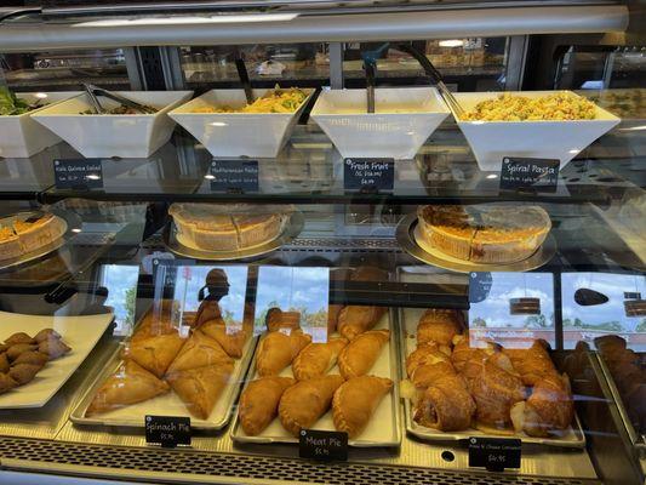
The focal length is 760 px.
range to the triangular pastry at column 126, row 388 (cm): 138.8
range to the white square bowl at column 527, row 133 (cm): 114.7
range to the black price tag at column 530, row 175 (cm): 117.2
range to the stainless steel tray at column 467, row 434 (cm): 128.7
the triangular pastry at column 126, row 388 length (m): 0.143
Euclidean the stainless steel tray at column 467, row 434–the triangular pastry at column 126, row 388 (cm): 61.6
